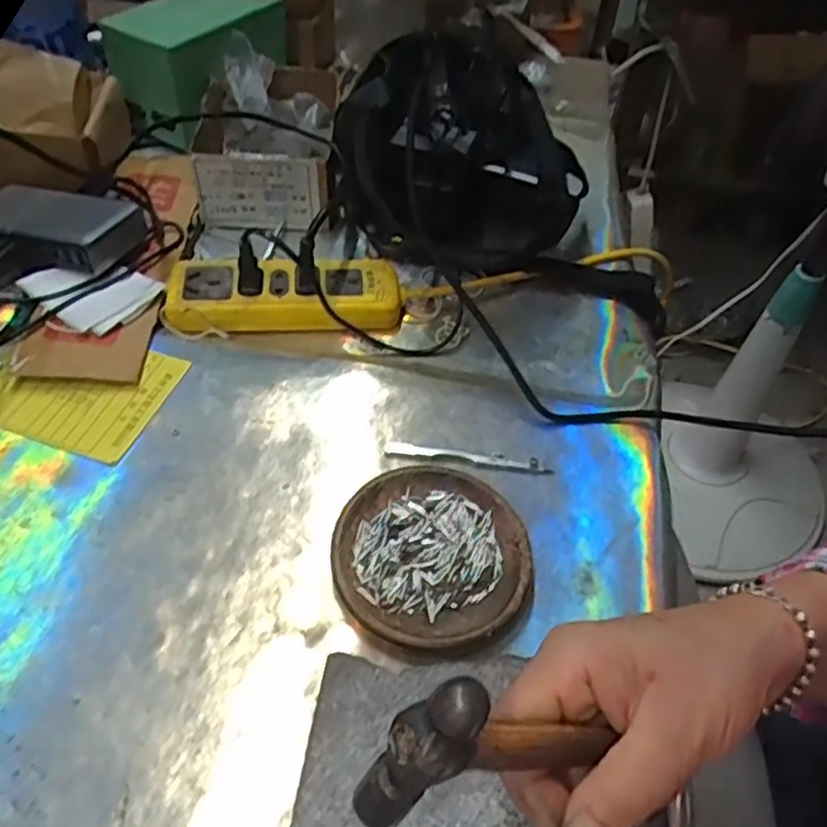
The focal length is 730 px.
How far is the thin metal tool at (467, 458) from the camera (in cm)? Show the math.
Edge pixels: (383, 450), (551, 470)
Actual span across the view ≈ 11.2 cm
Apparent span = √((551 - 383)² + (470 - 450)²) = 169 px
Distance from the camera = focal length · actual span / apparent span = 730 · 11.2 / 169 = 48.4 cm
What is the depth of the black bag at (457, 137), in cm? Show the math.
Edge pixels: (340, 183), (588, 185)
Actual span across the view ≈ 21.6 cm
Apparent span = √((588 - 340)² + (185 - 183)²) = 248 px
Distance from the camera = focal length · actual span / apparent span = 730 · 21.6 / 248 = 63.6 cm
